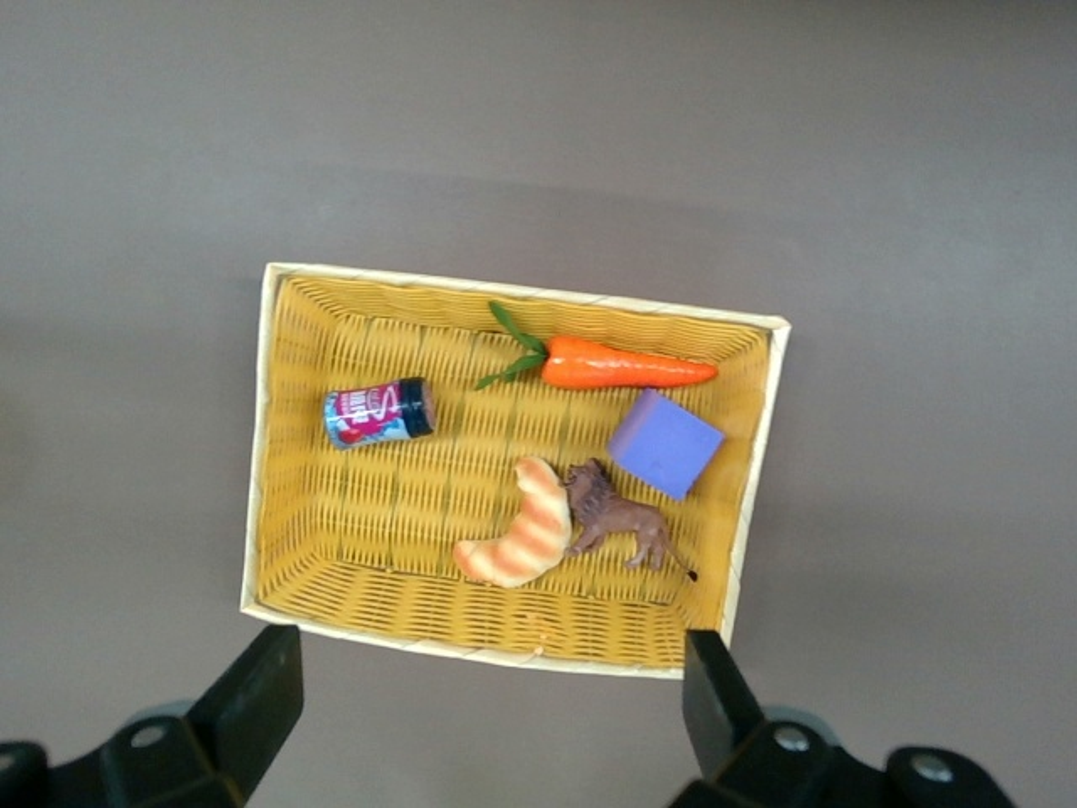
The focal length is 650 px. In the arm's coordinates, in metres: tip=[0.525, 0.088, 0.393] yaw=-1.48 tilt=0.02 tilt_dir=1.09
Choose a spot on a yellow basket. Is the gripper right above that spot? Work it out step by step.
Yellow basket: at (354, 529)
Spot straight below the gripper: (533, 429)
Error right in the picture ≈ -0.158 m
Error up in the picture ≈ -0.087 m
Picture right, in the arm's axes = (cos(yaw), sin(yaw)) = (cos(-1.48), sin(-1.48)) = (0.091, -0.996)
Picture up, in the arm's axes = (-sin(yaw), cos(yaw)) = (0.996, 0.091)
Move = error right · picture right + error up · picture up = -0.158 · (0.091, -0.996) + (-0.087) · (0.996, 0.091) = (-0.101, 0.149) m
Target = tip + move = (0.525, 0.088) + (-0.101, 0.149) = (0.424, 0.237) m
Distance to move = √((-0.101)² + 0.149²) = 0.180 m
Lined up (within 0.02 m)? 0.180 ≥ 0.02, so no
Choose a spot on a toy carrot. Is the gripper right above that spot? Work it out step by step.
Toy carrot: at (574, 362)
Spot straight below the gripper: (533, 429)
Error right in the picture ≈ 0.033 m
Error up in the picture ≈ 0.057 m
Picture right, in the arm's axes = (cos(yaw), sin(yaw)) = (cos(-1.48), sin(-1.48)) = (0.091, -0.996)
Picture up, in the arm's axes = (-sin(yaw), cos(yaw)) = (0.996, 0.091)
Move = error right · picture right + error up · picture up = 0.033 · (0.091, -0.996) + 0.057 · (0.996, 0.091) = (0.060, -0.028) m
Target = tip + move = (0.525, 0.088) + (0.060, -0.028) = (0.585, 0.060) m
Distance to move = √(0.060² + (-0.028)²) = 0.066 m
Lined up (within 0.02 m)? 0.066 ≥ 0.02, so no
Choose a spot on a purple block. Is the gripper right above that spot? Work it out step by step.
Purple block: at (660, 445)
Spot straight below the gripper: (533, 429)
Error right in the picture ≈ 0.096 m
Error up in the picture ≈ -0.005 m
Picture right, in the arm's axes = (cos(yaw), sin(yaw)) = (cos(-1.48), sin(-1.48)) = (0.091, -0.996)
Picture up, in the arm's axes = (-sin(yaw), cos(yaw)) = (0.996, 0.091)
Move = error right · picture right + error up · picture up = 0.096 · (0.091, -0.996) + (-0.005) · (0.996, 0.091) = (0.004, -0.096) m
Target = tip + move = (0.525, 0.088) + (0.004, -0.096) = (0.529, -0.008) m
Distance to move = √(0.004² + (-0.096)²) = 0.096 m
Lined up (within 0.02 m)? 0.096 ≥ 0.02, so no
